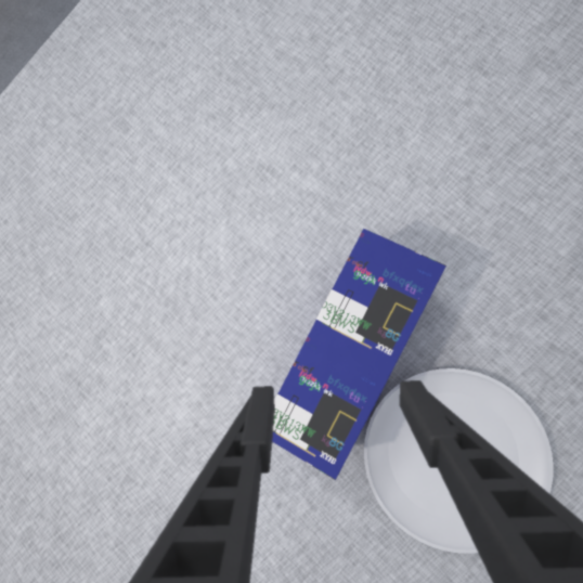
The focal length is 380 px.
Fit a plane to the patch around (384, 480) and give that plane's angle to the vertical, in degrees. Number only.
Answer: 66
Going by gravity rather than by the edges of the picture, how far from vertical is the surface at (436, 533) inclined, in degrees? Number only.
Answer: 63
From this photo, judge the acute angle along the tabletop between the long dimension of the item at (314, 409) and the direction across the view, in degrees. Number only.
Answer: 62
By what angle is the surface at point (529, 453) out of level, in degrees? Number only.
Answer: 22
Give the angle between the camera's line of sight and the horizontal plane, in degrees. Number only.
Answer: 78
